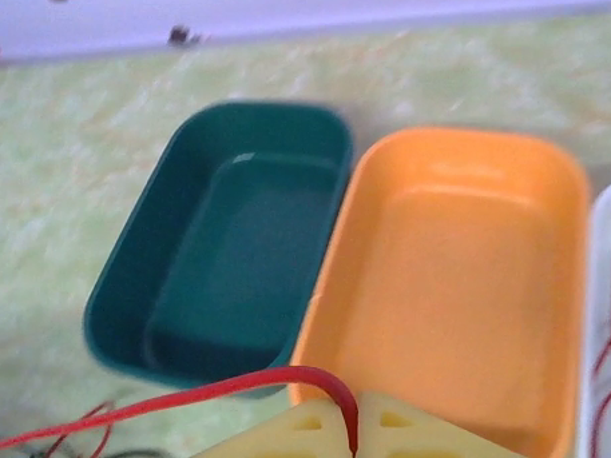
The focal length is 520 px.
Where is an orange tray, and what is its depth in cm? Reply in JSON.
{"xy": [444, 310], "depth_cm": 38.6}
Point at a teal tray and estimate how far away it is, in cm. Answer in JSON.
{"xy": [198, 301], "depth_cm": 42.9}
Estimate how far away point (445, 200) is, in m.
0.433
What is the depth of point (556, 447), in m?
0.275
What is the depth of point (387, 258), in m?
0.417
